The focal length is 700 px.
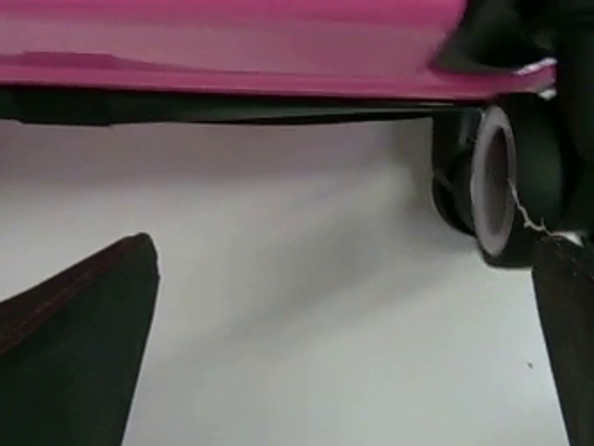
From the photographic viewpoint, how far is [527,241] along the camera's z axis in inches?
7.89

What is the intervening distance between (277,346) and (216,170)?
0.324 feet

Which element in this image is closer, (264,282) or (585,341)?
(585,341)

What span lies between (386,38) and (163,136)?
0.22 m

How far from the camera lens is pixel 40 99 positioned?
10.45 inches

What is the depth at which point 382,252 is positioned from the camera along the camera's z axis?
0.38 m

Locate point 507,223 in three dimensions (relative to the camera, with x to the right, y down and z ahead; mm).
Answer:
(63, 0, 205)

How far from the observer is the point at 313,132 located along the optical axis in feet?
1.23

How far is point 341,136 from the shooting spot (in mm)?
375

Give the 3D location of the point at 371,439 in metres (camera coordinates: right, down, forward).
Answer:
(0.041, 0.116, 0.382)

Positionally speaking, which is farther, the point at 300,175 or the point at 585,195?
the point at 300,175

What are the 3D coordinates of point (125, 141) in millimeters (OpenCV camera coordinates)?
(-89, -43, 375)

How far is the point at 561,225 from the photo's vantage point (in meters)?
0.19

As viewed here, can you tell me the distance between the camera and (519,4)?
168 millimetres

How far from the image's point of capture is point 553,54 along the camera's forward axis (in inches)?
7.18

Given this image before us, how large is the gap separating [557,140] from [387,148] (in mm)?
193

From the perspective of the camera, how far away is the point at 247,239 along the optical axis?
37.7cm

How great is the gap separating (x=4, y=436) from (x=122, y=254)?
0.05m

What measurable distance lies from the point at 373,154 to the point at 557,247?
0.25 metres

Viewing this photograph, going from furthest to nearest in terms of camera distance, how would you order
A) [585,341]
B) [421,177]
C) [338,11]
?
[421,177] > [338,11] > [585,341]

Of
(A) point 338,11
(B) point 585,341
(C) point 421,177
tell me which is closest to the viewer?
(B) point 585,341

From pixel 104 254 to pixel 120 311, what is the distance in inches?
0.47

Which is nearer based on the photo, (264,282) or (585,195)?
(585,195)
